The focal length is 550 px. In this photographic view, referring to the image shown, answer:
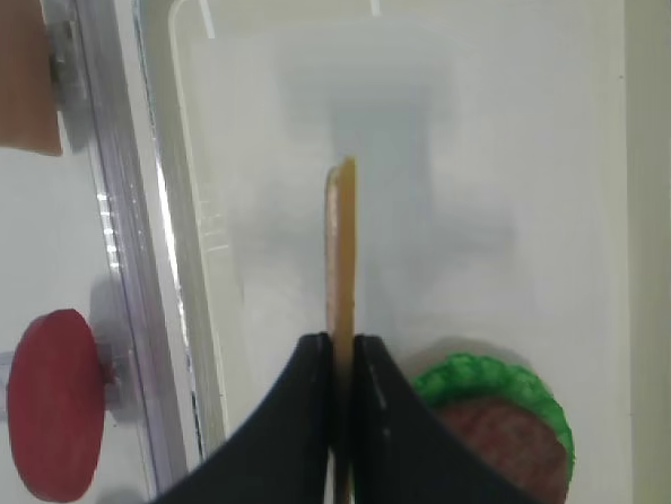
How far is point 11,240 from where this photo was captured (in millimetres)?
270

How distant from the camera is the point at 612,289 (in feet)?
1.02

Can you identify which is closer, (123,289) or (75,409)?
(75,409)

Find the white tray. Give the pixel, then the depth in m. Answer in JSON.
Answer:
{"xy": [484, 154], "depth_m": 0.288}

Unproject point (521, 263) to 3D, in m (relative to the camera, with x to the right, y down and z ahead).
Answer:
(0.101, 0.006, 0.301)

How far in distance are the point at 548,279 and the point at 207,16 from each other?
223 millimetres

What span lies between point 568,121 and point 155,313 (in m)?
0.23

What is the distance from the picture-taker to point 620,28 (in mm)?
281

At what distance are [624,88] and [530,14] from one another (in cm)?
6.3

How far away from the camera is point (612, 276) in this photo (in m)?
0.31

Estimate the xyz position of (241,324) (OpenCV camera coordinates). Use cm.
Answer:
(-4.9, 3.8, 29.1)

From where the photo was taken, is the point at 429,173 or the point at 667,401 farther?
the point at 667,401

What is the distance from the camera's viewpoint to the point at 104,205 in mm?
272

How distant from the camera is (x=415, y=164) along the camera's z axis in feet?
0.94

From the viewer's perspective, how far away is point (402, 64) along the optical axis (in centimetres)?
27.7

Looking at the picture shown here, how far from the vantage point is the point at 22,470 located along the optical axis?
212 millimetres

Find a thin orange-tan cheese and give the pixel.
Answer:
(339, 244)

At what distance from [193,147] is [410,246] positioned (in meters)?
0.12

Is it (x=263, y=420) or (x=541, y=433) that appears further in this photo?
(x=541, y=433)
